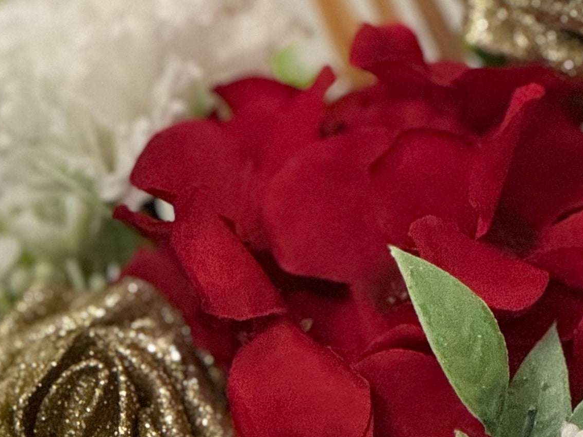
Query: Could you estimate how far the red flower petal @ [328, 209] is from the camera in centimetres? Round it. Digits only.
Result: 32
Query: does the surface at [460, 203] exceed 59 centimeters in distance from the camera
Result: no
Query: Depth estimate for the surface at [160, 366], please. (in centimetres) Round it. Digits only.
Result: 33
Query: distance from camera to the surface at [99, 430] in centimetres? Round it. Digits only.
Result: 32
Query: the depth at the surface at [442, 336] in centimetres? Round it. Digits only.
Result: 29
